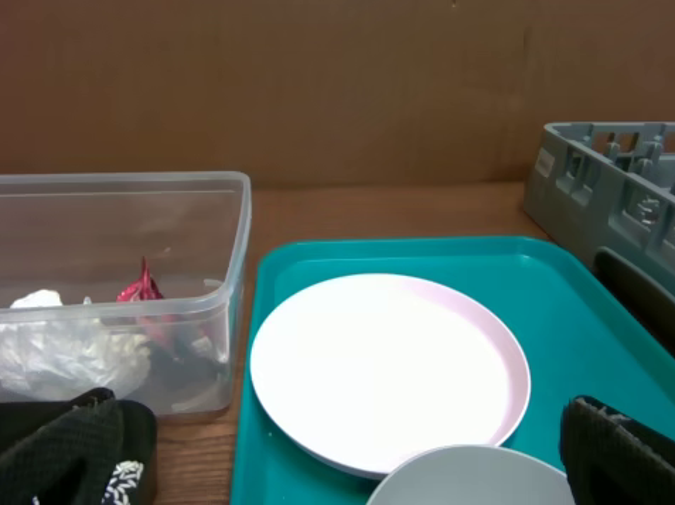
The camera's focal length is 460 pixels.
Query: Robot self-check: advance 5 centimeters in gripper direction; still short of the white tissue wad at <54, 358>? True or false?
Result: True
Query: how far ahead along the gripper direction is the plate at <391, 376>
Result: 17.6 centimeters
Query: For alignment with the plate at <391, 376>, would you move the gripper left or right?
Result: Right
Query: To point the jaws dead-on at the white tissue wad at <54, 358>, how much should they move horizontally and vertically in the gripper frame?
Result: Left by 15.4 centimeters; down by 8.6 centimeters
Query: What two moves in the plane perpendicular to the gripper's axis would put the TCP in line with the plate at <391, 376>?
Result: Right by 3.3 centimeters; down by 14.4 centimeters
